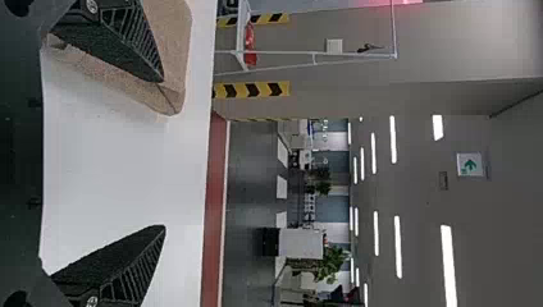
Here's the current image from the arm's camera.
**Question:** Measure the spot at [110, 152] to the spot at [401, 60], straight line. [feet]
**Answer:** Around 7.4 ft.

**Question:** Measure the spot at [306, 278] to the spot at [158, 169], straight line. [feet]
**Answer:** Around 32.9 ft.

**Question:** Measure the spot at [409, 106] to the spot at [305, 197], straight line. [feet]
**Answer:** Around 37.4 ft.

